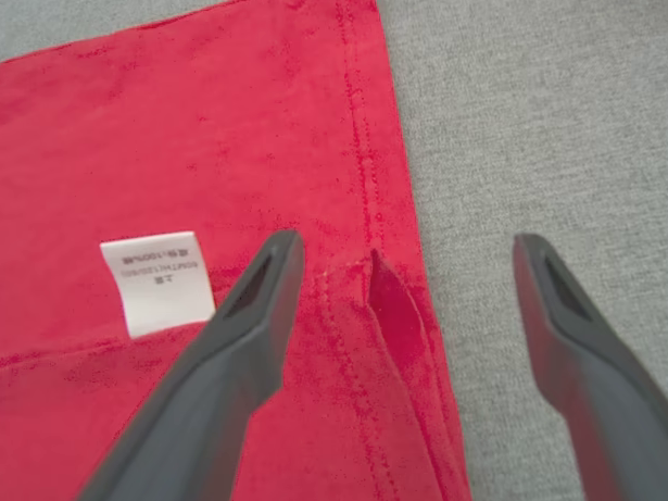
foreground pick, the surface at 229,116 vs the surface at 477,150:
surface at 477,150
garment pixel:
74,171
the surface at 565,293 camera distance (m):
0.09
